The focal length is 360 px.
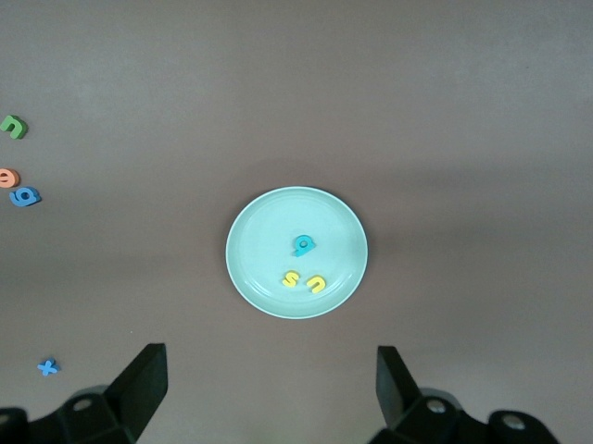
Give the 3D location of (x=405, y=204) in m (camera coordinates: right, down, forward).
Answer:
(0.151, -0.026, 0.508)

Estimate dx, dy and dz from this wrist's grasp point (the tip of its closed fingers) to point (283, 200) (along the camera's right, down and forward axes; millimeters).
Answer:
(-10, -92, 331)

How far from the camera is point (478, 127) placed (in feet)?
1.57

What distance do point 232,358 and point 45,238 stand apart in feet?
1.08

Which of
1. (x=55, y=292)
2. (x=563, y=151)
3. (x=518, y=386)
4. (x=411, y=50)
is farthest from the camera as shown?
(x=518, y=386)

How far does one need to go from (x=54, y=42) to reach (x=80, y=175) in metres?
0.17

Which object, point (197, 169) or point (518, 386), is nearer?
point (197, 169)

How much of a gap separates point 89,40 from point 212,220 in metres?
0.27

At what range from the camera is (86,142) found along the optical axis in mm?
477

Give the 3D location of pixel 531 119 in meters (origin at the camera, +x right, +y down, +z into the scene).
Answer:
(0.313, -0.140, 0.478)

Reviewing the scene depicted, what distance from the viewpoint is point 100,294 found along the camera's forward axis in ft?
1.77

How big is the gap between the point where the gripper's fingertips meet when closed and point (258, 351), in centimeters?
43.8

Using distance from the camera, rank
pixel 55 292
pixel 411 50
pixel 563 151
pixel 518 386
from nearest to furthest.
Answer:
pixel 411 50, pixel 563 151, pixel 55 292, pixel 518 386

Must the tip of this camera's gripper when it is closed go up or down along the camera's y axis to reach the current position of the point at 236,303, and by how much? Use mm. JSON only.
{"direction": "down", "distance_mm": 63}

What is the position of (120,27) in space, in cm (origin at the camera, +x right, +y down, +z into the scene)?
(-22.0, -24.3, 43.8)

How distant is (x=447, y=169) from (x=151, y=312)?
48.6 cm

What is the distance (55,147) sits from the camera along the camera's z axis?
477 millimetres

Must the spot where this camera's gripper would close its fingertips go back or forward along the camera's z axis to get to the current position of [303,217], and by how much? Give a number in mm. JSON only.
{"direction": "forward", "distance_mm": 343}

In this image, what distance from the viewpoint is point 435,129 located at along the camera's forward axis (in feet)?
1.57

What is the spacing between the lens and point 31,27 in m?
0.44

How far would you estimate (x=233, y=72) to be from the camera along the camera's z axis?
0.46m

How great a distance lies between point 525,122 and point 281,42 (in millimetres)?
342

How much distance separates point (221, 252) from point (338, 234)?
172mm

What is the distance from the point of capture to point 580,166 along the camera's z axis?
496mm

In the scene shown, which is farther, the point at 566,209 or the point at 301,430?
the point at 301,430

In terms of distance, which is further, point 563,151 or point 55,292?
point 55,292

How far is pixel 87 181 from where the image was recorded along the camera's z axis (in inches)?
19.35
